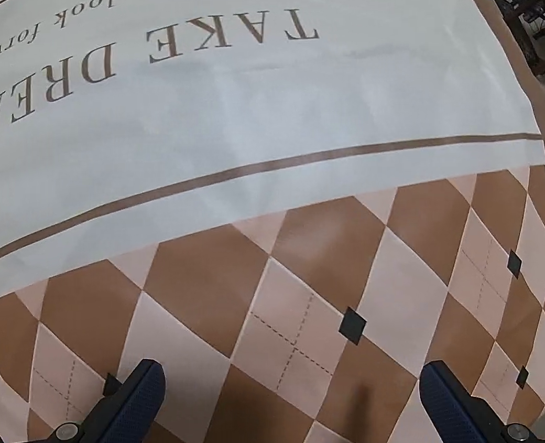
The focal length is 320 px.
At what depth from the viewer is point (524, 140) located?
0.607 feet

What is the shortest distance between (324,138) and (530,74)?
0.758 ft

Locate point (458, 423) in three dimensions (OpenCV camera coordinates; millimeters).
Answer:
(55, 57, 68)

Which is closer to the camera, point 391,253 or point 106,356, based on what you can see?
point 106,356

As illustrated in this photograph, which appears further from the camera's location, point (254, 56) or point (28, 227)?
point (254, 56)

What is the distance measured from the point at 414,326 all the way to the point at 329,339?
0.159 ft

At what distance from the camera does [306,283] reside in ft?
0.488

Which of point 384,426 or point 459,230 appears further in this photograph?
point 459,230

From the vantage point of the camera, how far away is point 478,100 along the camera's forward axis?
18.3 centimetres

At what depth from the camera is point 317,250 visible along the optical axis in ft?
0.498

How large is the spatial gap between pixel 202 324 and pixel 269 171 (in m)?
0.078

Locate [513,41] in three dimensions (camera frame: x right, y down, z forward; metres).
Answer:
(0.218, -0.184, 0.205)

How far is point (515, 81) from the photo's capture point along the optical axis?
195 millimetres

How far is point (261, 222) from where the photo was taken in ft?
0.494

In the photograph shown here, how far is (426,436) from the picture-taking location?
0.143 meters

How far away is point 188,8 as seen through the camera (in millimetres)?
165

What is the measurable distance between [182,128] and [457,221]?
0.158 meters

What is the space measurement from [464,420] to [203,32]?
21.5 centimetres

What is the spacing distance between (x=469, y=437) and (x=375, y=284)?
9.6 cm

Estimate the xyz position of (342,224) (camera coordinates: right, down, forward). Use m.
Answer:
(0.034, 0.001, 0.155)

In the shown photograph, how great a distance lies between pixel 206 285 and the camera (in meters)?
0.143
